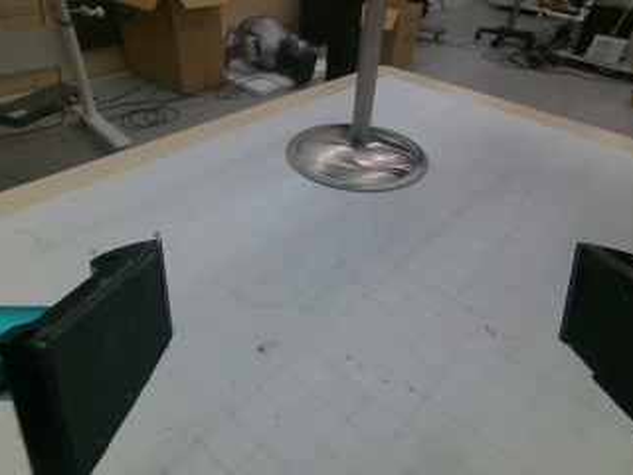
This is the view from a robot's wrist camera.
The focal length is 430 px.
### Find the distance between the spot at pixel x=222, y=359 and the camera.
Close to 0.253 metres.

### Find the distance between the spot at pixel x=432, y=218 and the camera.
Close to 0.375 metres.

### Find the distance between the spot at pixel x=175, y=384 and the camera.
Close to 0.237 metres.

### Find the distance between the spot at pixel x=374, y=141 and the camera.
Close to 0.472 metres.

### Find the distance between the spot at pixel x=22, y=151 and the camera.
Close to 1.728 metres.

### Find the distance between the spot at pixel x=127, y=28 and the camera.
Close to 2.324 metres.

